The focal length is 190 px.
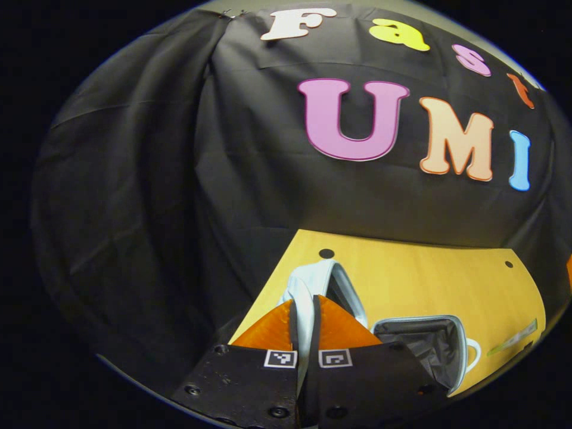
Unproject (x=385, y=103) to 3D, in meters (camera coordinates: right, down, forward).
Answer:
(0.275, -0.368, 0.406)

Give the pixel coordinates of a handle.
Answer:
(472,351)

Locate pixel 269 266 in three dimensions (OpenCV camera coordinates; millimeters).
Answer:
(-86, 283, 894)

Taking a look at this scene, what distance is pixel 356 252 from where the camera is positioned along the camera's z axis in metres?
0.616

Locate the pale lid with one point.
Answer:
[313, 280]

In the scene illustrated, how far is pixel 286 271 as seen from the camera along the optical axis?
1.814 ft

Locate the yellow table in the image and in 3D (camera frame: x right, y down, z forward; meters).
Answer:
(433, 280), at (0.457, 0.239, 0.432)

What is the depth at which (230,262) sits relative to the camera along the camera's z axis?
86.8cm

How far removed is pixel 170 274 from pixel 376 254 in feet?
2.351

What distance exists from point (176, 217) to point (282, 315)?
23.53 inches

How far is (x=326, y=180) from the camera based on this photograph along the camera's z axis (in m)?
0.613

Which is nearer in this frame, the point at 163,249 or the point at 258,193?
the point at 163,249

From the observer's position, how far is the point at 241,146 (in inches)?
25.02

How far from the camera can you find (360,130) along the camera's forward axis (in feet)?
1.580

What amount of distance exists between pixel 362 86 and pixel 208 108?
524mm

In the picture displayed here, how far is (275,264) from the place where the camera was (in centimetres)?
88.4

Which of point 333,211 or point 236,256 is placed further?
point 236,256

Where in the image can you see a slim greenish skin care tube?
[514,338]

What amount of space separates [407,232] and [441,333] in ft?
1.480

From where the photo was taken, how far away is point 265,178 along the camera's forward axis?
68.1 cm
